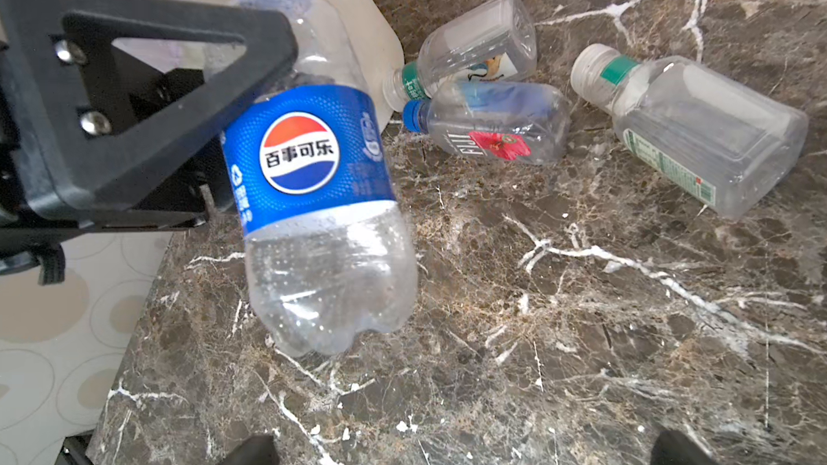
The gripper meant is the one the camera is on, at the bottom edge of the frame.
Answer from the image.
Q: Based on the wrist camera image, which vertical direction must the end effector shift to point directly at the Pepsi bottle near (307, 159)?
up

Q: Based on the wrist camera image, which vertical direction must the end effector shift to point directly at the white-capped square bottle near (697, 129)?
up

Q: Based on the wrist camera image, which vertical direction must the end effector shift to point directly at the FIJI bottle near (493, 126)?
up

What left-right shift would put the TCP in line with the Pepsi bottle near (307, 159) in inches?
2.1 in to the left

What's the forward offset of the white-capped square bottle near (697, 129) from the fingertips along the tool axis in inches?
7.0 in

